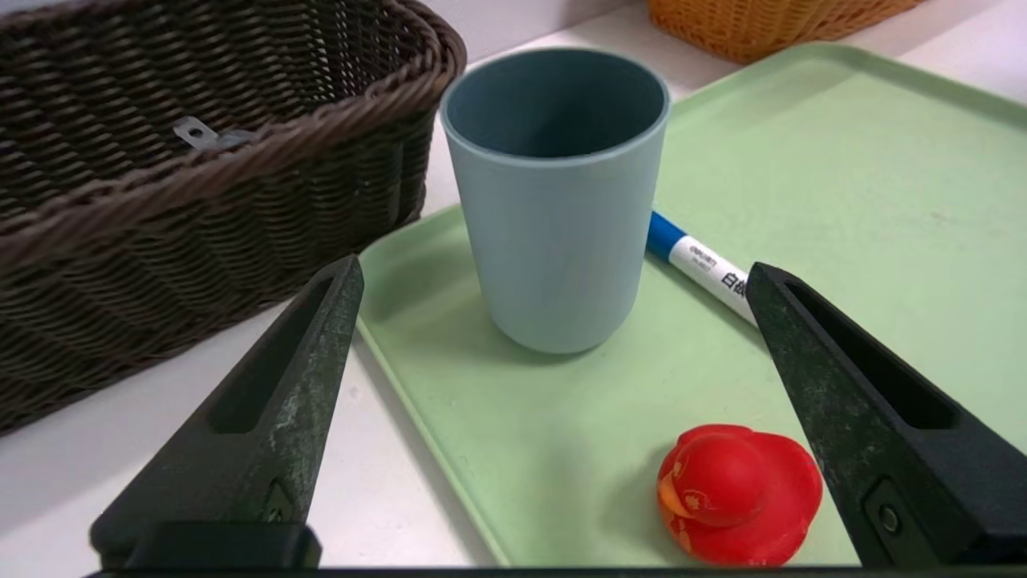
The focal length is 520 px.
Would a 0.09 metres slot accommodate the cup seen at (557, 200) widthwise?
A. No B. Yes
B.
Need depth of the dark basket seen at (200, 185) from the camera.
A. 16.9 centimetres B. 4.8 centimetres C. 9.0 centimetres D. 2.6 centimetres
A.
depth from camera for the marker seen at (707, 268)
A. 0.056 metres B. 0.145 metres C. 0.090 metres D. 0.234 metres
D.
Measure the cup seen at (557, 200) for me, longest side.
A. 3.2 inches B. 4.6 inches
B.
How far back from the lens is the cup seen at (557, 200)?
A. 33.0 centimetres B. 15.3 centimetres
B.
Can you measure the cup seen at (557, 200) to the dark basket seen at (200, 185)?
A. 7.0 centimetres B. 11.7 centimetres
B.
